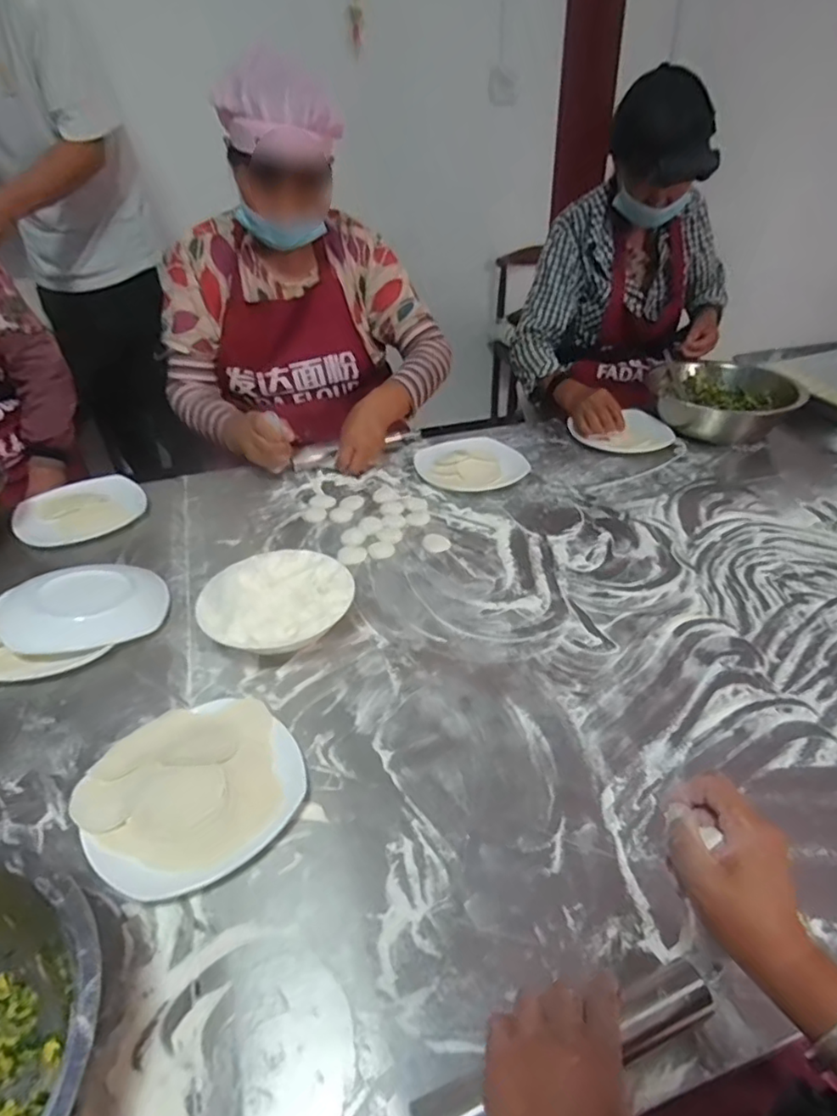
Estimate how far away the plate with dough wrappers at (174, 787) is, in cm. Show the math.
Endpoints: (86, 858), (294, 738)
True size ~ 21.7 cm
Size in the image = sqrt((294 - 86)**2 + (858 - 738)**2) = 240 px
Focal length ~ 610 px
Depth = focal length * true size / size in the image = 610 * 21.7 / 240 = 55.2 cm
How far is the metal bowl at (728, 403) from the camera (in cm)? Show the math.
Endpoints: (649, 378), (809, 399)
True size ~ 32.4 cm
Size in the image = sqrt((809 - 649)**2 + (399 - 378)**2) = 161 px
Depth = focal length * true size / size in the image = 610 * 32.4 / 161 = 122.8 cm
